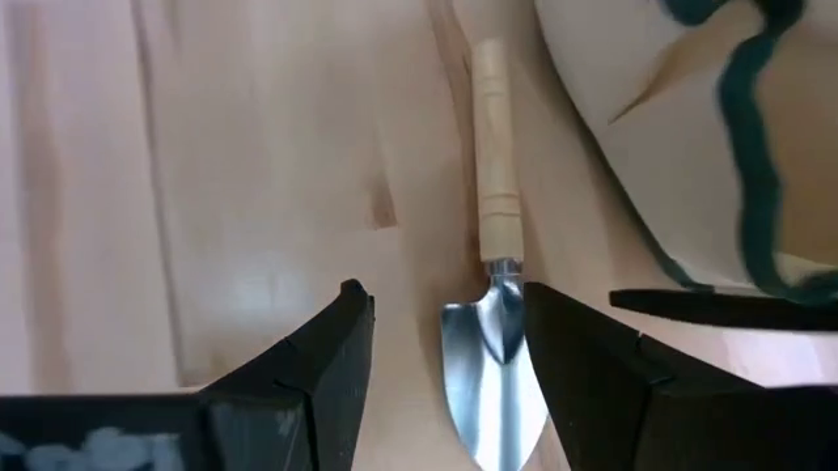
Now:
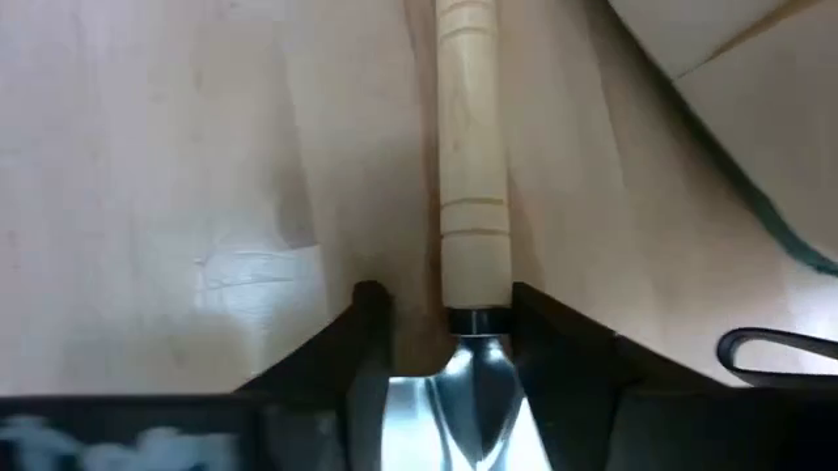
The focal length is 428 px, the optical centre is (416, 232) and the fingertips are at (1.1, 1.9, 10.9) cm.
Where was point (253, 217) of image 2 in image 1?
[355, 209]
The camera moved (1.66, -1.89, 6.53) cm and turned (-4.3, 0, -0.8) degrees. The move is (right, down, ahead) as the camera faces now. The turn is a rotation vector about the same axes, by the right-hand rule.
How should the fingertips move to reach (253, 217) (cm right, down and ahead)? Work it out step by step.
Match in image 1: (355, 209)
Lens distortion: small
Without the rotation = (355, 209) rotated by (4.3, 0, 0.8) degrees = (355, 176)
Disparity in x = 355 - 253 = 102 px
Pixels from centre = 355 - 416 = -61 px
Depth = (focal length * move right - pixels from centre * move ahead) / disparity = (428 * 1.66 - (-61) * 6.53) / 102 = (710.48 - (-398.33)) / 102 = 1108.81 / 102 = 10.9 cm
Right of the camera = (x - centre x) * depth / focal length = (253 - 416) * 10.9 / 428 = -4.2 cm
Down from the camera = (y - centre y) * depth / focal length = (217 - 232) * 10.9 / 428 = -0.4 cm
Offset = (right, down, depth) - fingertips = (-4.2, -0.4, 10.9) - (1.1, 1.9, 10.9) = (-5.3, -2.3, 0.0) cm
Between the fingers? no
